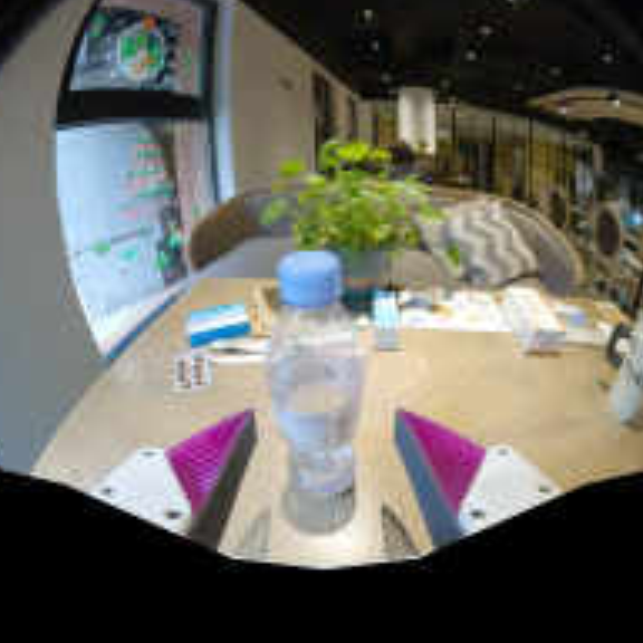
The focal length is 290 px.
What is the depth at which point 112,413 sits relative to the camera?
30.9cm

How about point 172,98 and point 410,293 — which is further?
point 172,98

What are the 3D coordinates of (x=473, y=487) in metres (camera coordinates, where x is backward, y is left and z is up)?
(-0.076, -0.050, -0.056)

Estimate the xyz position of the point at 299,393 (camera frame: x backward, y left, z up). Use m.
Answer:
(-0.152, 0.012, -0.038)

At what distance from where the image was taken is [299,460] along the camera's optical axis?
0.204m

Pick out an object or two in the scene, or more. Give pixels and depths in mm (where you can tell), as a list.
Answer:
- grey sofa (554, 259): 998 mm
- clear plastic water bottle (313, 383)
- light wooden table (487, 383): 349 mm
- green potted plant (360, 205): 441 mm
- white cup (634, 373)

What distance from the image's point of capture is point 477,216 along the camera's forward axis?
116.9 centimetres

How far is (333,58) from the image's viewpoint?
2.926m

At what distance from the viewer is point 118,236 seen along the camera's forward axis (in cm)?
95.8

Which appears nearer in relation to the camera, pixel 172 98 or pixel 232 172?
pixel 172 98

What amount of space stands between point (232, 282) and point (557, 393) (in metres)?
0.677

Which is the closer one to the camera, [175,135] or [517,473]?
[517,473]

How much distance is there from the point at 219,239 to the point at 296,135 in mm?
1870

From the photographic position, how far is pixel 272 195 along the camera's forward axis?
1.459 metres

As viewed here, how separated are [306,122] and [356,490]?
3.419 m

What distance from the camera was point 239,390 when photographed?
0.366 metres

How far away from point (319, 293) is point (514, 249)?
4.316 feet

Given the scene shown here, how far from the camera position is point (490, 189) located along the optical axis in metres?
4.895
